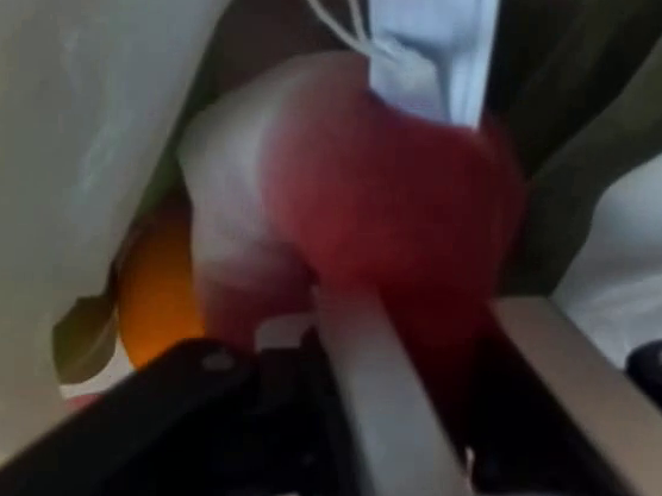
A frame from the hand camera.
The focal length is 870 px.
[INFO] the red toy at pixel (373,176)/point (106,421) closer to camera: Point (106,421).
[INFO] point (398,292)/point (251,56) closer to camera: Point (398,292).
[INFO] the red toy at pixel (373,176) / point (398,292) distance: 17 millimetres.
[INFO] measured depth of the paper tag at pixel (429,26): 129 millimetres.
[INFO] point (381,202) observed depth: 131 millimetres.
